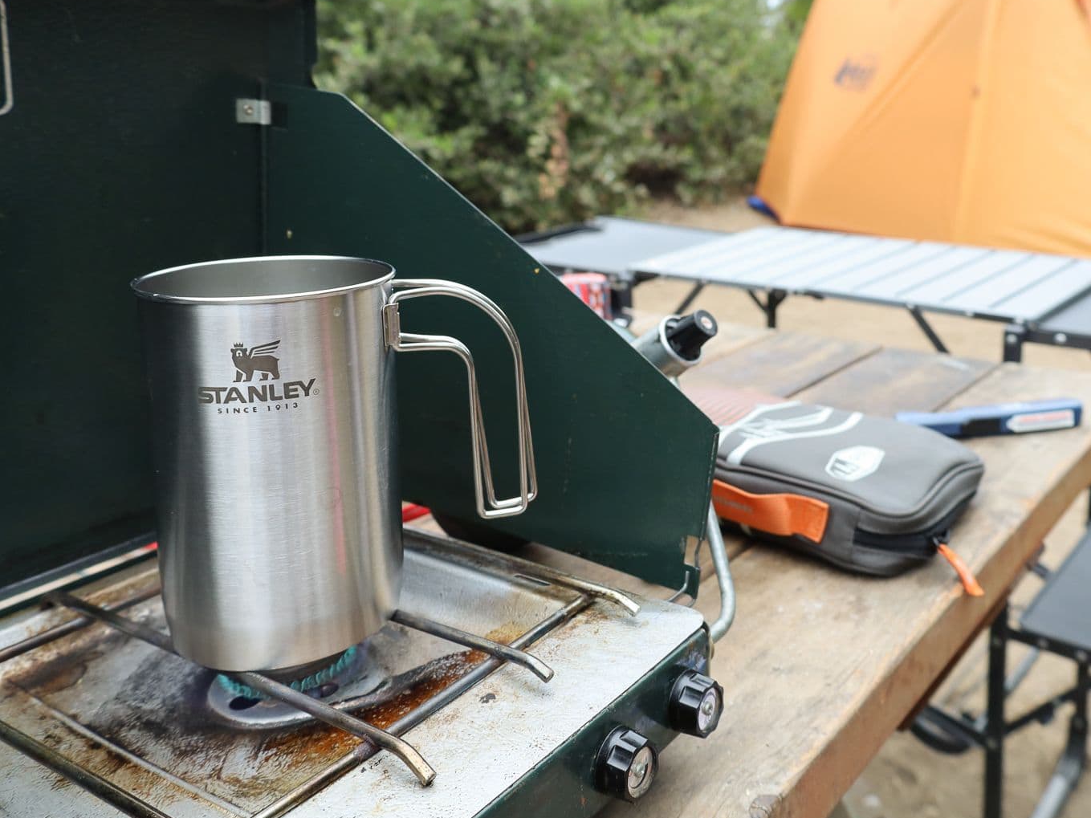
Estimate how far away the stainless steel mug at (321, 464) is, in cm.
63.2
